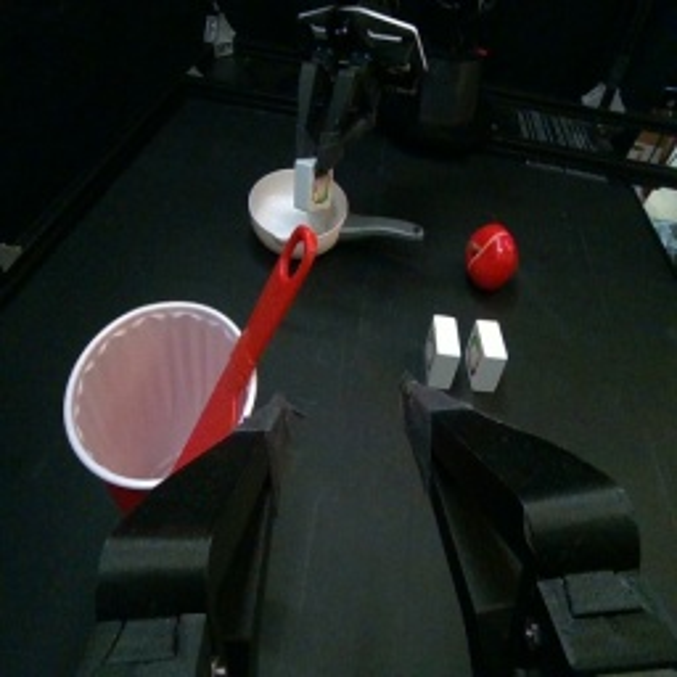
Q1. Now determine: the spot at pixel column 345, row 604 or the table at column 596, row 345, which is farther from the camera? Tell me briefly.
A1. The table at column 596, row 345 is deeper.

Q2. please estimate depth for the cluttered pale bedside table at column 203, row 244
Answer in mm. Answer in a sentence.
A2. I can't answer that: there isn't a cluttered pale bedside table in the photo.

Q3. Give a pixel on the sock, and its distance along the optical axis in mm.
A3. I'd need a view that shows the sock, and this one doesn't.

Q4. Looking at this photo, what's the depth of the spot at pixel column 138, row 167 in mm? Tell me briefly.
A4. Close to 573 mm.

